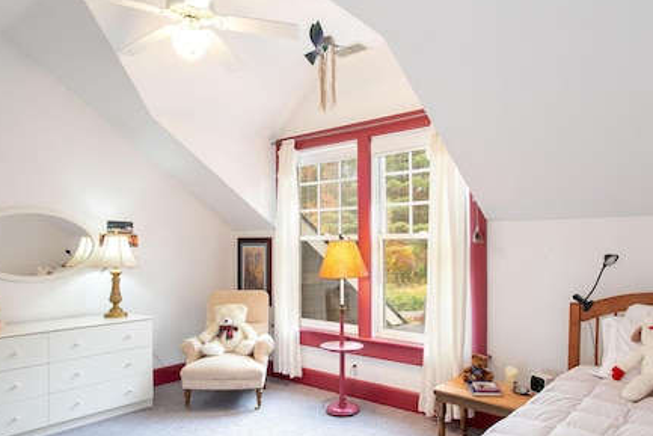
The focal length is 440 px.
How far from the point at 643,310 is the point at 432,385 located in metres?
1.44

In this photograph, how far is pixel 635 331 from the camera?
7.00ft

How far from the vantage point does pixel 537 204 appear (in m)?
2.71

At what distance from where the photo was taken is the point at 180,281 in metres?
4.36

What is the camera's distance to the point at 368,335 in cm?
363

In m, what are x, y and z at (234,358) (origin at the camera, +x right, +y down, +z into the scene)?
(-0.74, 1.15, 3.60)

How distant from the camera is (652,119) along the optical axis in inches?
77.8

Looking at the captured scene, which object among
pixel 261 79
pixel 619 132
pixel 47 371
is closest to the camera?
pixel 619 132

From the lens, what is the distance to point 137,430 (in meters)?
3.11

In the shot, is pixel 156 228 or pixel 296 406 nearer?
pixel 296 406

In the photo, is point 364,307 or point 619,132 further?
point 364,307

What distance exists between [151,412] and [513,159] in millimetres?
3209

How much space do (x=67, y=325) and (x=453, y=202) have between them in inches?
115

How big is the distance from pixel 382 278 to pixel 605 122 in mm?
2034

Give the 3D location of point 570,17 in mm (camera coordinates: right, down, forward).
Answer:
(957, -779, 1722)

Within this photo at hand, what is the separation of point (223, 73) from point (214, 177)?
2.97 ft

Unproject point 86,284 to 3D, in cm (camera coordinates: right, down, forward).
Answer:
(-198, 56, 377)

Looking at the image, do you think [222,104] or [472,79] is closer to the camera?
[472,79]

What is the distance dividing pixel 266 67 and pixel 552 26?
2416mm

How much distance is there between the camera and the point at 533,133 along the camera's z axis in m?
2.28

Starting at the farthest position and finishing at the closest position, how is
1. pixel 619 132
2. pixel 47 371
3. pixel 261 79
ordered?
pixel 261 79
pixel 47 371
pixel 619 132

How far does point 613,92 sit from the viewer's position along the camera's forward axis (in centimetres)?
193

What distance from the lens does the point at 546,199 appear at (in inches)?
104
